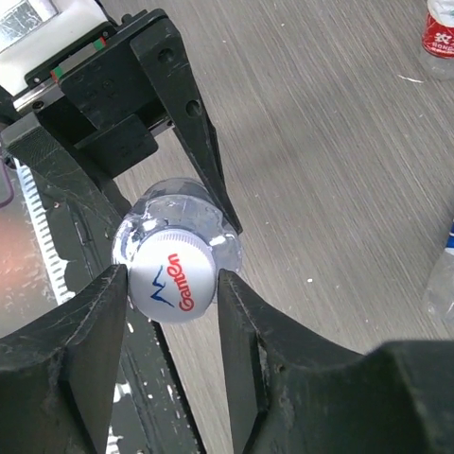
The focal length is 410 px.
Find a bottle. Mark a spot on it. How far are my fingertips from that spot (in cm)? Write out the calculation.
Where the fingertips would meet: pixel (169, 274), depth: about 14.9 cm
Bottle: pixel (177, 241), depth: about 14.1 cm
Forward = object depth - fingertip depth = 14.1 - 14.9 = -0.8 cm
Right of the fingertips: about 0.3 cm
Down from the fingertips: about -1.2 cm
Distance = sqrt(forward^2 + right^2 + down^2) = sqrt((-0.8)^2 + 0.3^2 + (-1.2)^2) = 1.5 cm
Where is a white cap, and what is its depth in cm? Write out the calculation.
Pixel: (171, 269)
Edges: (173, 229), (173, 323)
Size in the image = 323 - 229 = 94 px
Real size: about 3.4 cm
Depth = focal length * real size / size in the image = 410 * 3.4 / 94 = 14.8 cm
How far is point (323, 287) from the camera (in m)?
0.45
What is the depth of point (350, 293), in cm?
43.8
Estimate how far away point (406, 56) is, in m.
0.44
